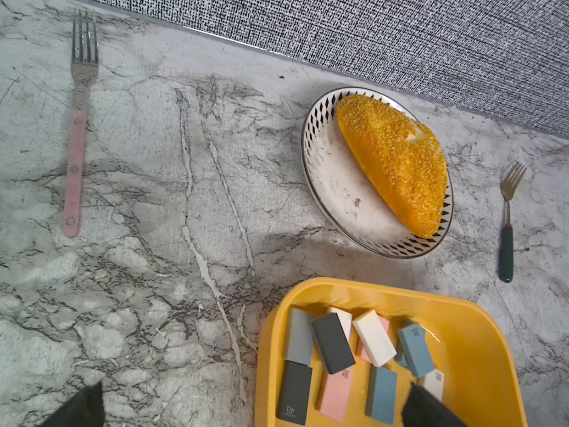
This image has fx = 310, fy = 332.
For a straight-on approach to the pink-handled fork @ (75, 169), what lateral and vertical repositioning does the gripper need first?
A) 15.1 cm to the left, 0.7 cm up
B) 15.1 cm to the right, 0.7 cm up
A
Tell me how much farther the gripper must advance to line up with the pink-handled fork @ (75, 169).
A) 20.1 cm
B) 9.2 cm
A
